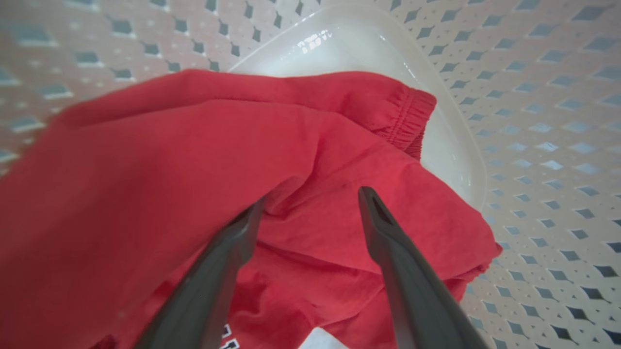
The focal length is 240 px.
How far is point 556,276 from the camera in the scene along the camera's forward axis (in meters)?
0.12

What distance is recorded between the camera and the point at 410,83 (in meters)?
0.16

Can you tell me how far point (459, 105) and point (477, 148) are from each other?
1.34 inches

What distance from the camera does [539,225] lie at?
0.434 ft

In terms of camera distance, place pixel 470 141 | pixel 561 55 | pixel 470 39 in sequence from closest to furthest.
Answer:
pixel 561 55 < pixel 470 39 < pixel 470 141

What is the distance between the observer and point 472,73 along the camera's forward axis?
0.13m

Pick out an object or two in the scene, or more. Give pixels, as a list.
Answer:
- red clothing [169, 160]

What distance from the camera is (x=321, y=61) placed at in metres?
0.15

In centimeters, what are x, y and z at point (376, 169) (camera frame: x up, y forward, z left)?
(0.8, 12.4, -3.4)

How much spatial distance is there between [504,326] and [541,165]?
3.71 inches

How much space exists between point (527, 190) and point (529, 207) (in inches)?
0.40

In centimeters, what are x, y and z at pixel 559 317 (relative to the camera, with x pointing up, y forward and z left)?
(-6.7, 10.8, -12.4)

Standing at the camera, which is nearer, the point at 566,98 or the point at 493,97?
the point at 566,98

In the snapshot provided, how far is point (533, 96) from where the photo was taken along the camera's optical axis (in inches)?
4.53

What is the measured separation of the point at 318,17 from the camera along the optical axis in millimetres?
140

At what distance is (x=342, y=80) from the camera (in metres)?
0.14

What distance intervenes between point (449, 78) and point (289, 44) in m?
0.10
